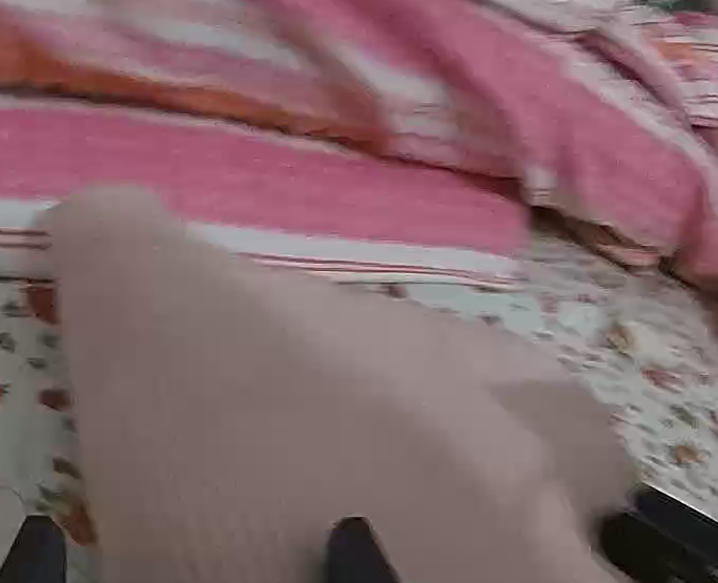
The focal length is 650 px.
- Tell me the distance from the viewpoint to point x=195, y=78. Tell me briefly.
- From the viewpoint of this photo, point x=195, y=78 is 29.5 centimeters away.
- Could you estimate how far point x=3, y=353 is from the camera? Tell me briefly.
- The z-distance from the camera to point x=3, y=353 is 19.1 centimeters.
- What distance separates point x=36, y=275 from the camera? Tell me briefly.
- The distance from the camera to point x=36, y=275 is 22.5 centimeters.
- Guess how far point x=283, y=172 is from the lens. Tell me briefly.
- Point x=283, y=172 has a depth from the camera of 32.2 centimeters.
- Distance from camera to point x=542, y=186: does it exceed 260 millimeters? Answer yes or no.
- yes
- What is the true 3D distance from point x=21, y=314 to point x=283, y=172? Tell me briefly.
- The estimated distance from point x=283, y=172 to point x=21, y=314 is 15.7 centimeters.
